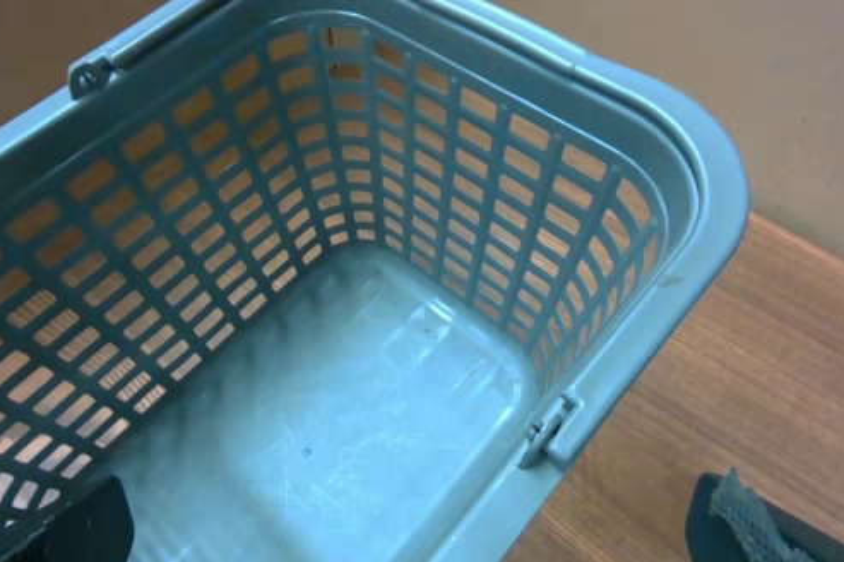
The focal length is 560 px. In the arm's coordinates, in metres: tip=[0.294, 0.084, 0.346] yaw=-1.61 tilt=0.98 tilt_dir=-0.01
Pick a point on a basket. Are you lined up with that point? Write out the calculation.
Basket: pixel (295, 283)
Where the gripper would land, going straight down: (419, 558)
Offset right in the picture ≈ -0.118 m
Offset up in the picture ≈ 0.248 m
Picture right, in the arm's axes = (cos(yaw), sin(yaw)) = (cos(-1.61), sin(-1.61)) = (-0.039, -0.999)
Picture up, in the arm's axes = (-sin(yaw), cos(yaw)) = (0.999, -0.039)
Move = offset right × picture right + offset up × picture up = -0.118 × (-0.039, -0.999) + 0.248 × (0.999, -0.039) = (0.252, 0.108) m
New position = tip + move = (0.294, 0.084) + (0.252, 0.108) = (0.546, 0.192) m
Distance to move = √(0.252² + 0.108²) = 0.274 m
Lined up (within 0.02 m)? 0.274 ≥ 0.02, so no
